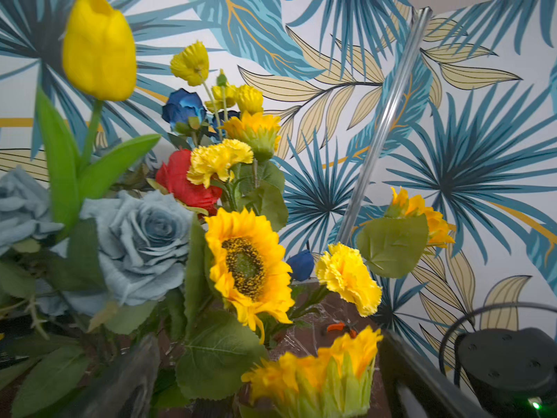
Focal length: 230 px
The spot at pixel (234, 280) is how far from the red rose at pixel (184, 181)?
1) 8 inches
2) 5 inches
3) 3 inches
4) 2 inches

2

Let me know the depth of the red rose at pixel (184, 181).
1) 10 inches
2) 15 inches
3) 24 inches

1

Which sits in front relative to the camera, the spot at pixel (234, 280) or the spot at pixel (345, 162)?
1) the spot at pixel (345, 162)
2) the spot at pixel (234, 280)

2

